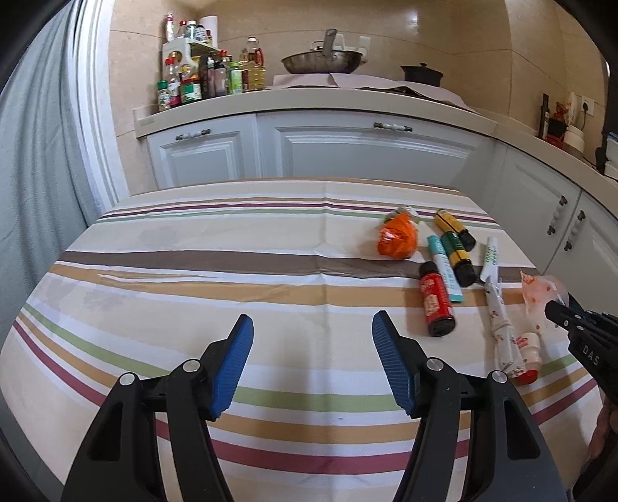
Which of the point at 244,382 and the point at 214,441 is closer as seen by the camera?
the point at 214,441

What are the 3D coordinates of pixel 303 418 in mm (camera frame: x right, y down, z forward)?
(-6, 96, 119)

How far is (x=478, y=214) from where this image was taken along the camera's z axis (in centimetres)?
33.4

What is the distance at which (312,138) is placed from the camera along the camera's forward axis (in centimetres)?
63.1

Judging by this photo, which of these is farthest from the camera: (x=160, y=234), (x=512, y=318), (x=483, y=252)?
(x=160, y=234)

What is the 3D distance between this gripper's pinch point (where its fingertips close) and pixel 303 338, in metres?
0.043

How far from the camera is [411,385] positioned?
0.068 metres

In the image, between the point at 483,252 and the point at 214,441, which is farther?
the point at 483,252

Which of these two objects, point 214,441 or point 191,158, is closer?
point 214,441

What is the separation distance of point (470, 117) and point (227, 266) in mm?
810

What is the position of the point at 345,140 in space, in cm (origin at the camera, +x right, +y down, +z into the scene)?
(9.9, -35.0, 63.2)

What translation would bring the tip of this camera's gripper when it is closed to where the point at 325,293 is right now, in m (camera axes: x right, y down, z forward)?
(0.012, -0.006, 0.071)

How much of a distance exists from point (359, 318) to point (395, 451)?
0.106 metres

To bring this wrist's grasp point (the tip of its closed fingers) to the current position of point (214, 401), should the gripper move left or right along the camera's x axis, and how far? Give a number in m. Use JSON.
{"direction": "left", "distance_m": 0.032}

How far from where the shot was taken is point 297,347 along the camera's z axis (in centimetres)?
16.1

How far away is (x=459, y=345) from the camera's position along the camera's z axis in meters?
0.153

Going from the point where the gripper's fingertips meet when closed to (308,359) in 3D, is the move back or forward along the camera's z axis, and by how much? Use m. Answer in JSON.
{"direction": "forward", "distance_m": 0.022}

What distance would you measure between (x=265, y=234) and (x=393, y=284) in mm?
154

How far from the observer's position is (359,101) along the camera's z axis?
0.543m

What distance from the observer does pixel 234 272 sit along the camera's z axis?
0.726ft

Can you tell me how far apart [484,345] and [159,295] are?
0.981 ft

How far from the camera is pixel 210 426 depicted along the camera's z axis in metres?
0.110

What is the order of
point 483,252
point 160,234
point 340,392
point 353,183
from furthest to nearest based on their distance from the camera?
point 353,183
point 160,234
point 483,252
point 340,392

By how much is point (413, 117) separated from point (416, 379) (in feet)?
2.405

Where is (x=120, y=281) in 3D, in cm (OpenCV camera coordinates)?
(-22.2, 2.6, 20.7)

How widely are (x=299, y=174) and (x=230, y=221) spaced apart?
0.467 metres

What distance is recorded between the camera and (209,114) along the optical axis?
0.550 m
